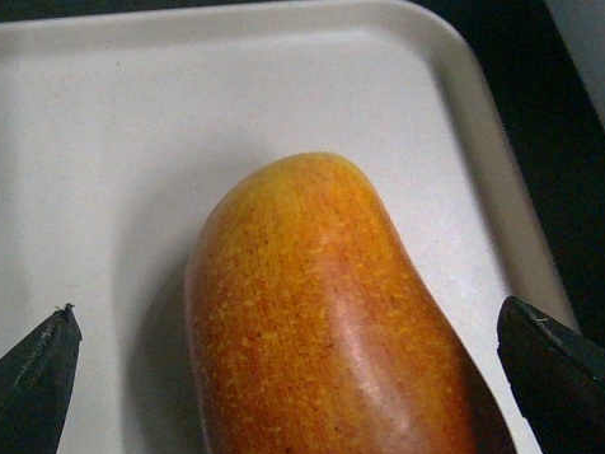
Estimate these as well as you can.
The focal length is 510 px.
the mango distance from lens	89 millimeters
sideways alignment to the mango	8 millimeters right
